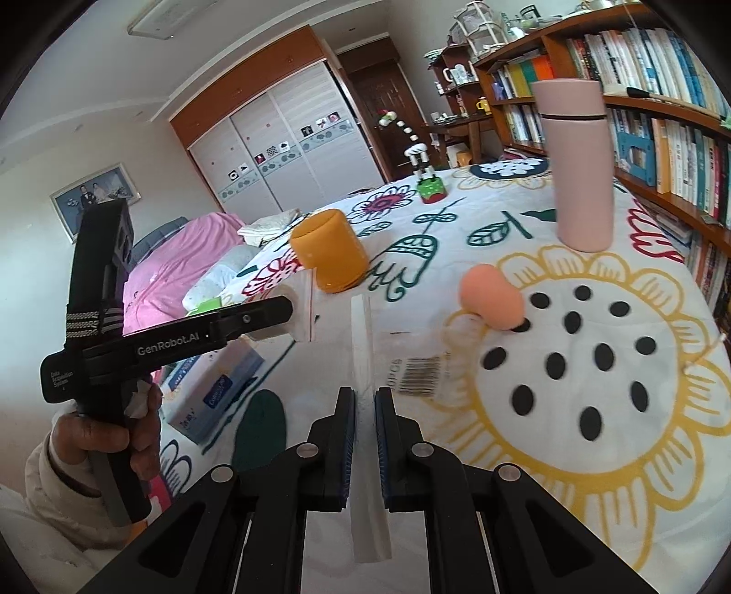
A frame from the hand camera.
Q1. the point at column 318, row 175 further from lens than the point at column 363, row 212
A1. Yes

Q2. Estimate the camera's range to the point at column 153, row 198. [inches] Digits only.
A2. 90.8

Q3. Is the point at column 443, row 117 nearer the camera than the point at column 529, row 143 is?
A3. No

Q4. Find the depth of the point at column 595, row 421. [inches] Digits only.
A4. 4.4

